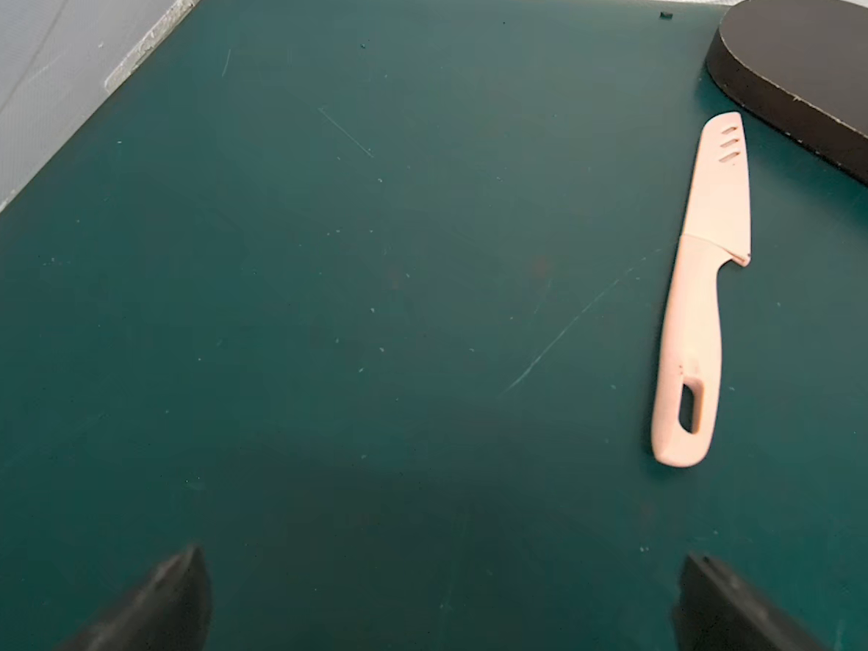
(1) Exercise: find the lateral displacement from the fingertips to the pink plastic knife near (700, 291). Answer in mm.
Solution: right: 104 mm
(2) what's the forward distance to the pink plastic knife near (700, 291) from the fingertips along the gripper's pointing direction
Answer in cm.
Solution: ~11.8 cm
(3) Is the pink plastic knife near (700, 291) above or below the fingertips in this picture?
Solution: above
